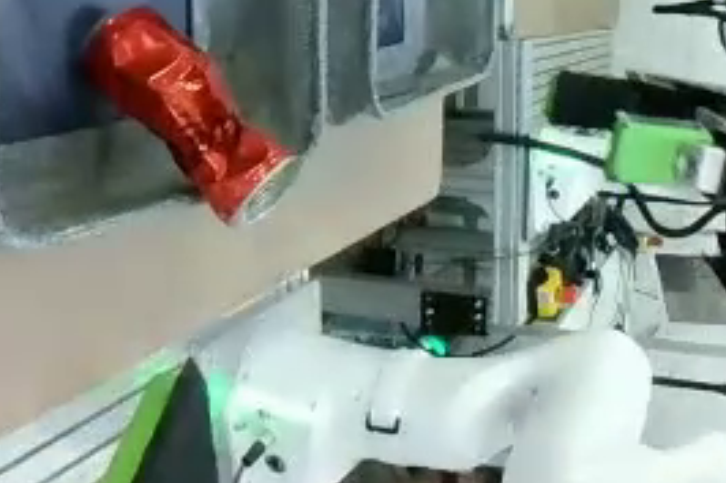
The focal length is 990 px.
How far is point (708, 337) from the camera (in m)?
3.189
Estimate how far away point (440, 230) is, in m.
2.212
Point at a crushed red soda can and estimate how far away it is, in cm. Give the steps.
Location: (159, 77)
Endpoints: (104, 20), (274, 201)
Apparent span = √((274 - 104)² + (201 - 20)²) = 248 px
Physical span ≈ 13.2 cm
Depth = focal length · physical span / apparent span = 990 · 13.2 / 248 = 52.7 cm
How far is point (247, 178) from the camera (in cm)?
48.4
